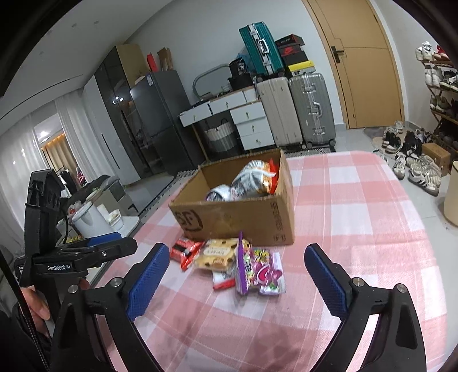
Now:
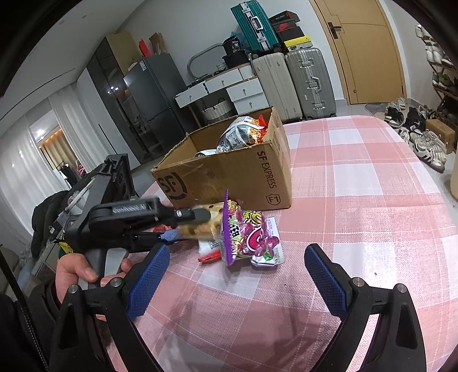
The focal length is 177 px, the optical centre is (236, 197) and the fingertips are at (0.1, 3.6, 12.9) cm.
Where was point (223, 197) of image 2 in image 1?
[236, 236]
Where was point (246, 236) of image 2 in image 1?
[256, 271]
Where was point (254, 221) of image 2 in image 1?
[263, 259]
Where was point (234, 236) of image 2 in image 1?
[247, 272]
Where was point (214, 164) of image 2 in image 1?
[231, 208]
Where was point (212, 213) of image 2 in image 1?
[225, 249]
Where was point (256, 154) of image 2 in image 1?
[269, 204]
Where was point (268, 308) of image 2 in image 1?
[272, 327]
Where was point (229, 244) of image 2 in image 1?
[243, 278]
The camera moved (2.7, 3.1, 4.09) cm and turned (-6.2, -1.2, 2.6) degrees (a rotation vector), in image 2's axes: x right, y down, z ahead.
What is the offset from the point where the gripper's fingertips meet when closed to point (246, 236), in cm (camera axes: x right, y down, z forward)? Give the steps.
Same point in image 1: (256, 271)
Lens distortion: too large to triangulate
Estimated depth ≈ 18.0 cm
Right of the camera = (x - centre x) × depth / focal length = (246 - 236) × 18.0 / 177 = 1.0 cm
Down from the camera = (y - centre y) × depth / focal length = (236 - 197) × 18.0 / 177 = 4.0 cm
From the fingertips = (right, down, depth) - fingertips = (1.0, 4.0, 18.0) - (0.1, 3.6, 12.9) = (0.9, 0.4, 5.1) cm
Between the fingers? no
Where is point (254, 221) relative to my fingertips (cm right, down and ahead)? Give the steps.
Same point in image 1: (263, 259)
Lens distortion: too large to triangulate
Estimated depth ≈ 19.3 cm
Right of the camera = (x - centre x) × depth / focal length = (254 - 236) × 19.3 / 177 = 2.0 cm
Down from the camera = (y - centre y) × depth / focal length = (221 - 197) × 19.3 / 177 = 2.6 cm
From the fingertips = (right, down, depth) - fingertips = (2.0, 2.6, 19.3) - (0.1, 3.6, 12.9) = (1.9, -1.0, 6.4) cm
Between the fingers? no
